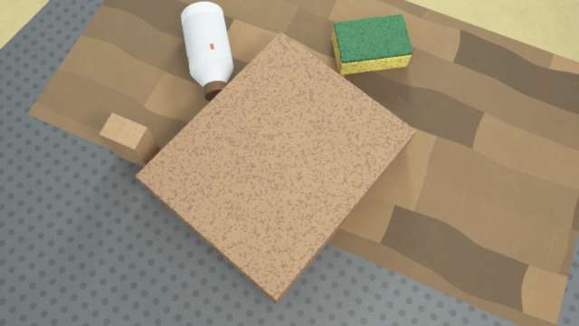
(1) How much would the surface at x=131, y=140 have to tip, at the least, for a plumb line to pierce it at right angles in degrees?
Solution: approximately 1 deg
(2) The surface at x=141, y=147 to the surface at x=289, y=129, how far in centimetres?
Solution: approximately 17.2 cm
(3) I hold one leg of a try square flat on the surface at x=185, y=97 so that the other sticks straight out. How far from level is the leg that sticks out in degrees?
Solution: approximately 90 deg
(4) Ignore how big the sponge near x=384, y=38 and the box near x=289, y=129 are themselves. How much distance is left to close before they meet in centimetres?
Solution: approximately 2.7 cm
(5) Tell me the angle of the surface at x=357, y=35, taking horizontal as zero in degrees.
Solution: approximately 0 deg
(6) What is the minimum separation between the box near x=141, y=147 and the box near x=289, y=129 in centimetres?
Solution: approximately 1.7 cm
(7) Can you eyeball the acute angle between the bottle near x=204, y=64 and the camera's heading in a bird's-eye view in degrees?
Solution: approximately 14 deg
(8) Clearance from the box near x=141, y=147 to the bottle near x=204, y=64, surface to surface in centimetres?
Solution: approximately 8.1 cm
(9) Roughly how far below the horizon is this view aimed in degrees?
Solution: approximately 70 deg
